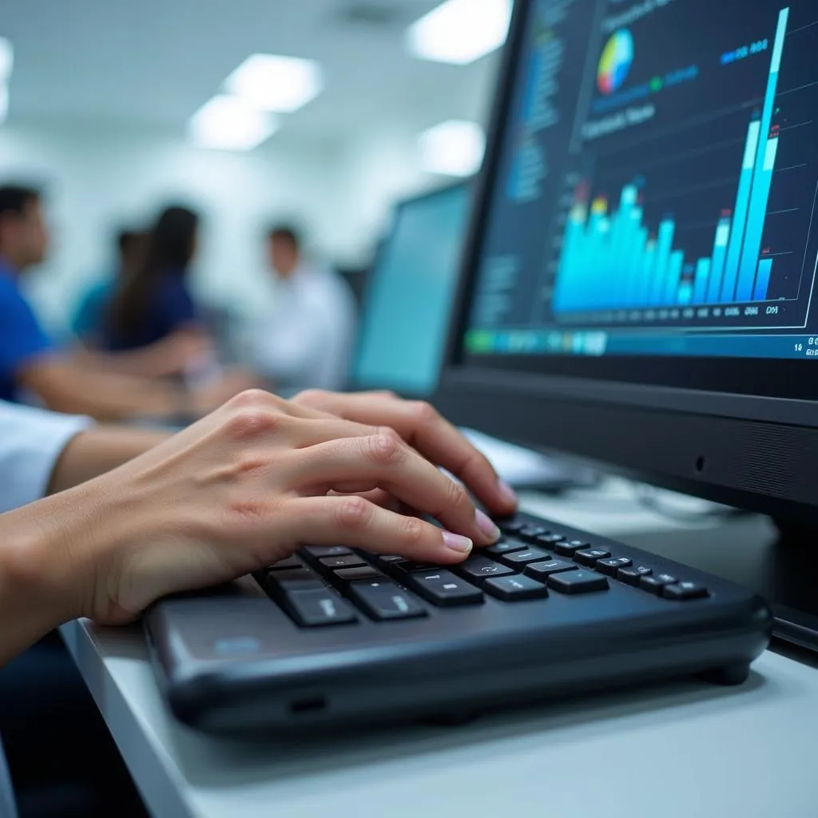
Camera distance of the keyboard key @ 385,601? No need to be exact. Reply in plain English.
The keyboard key @ 385,601 appears at a camera distance of 38 centimeters.

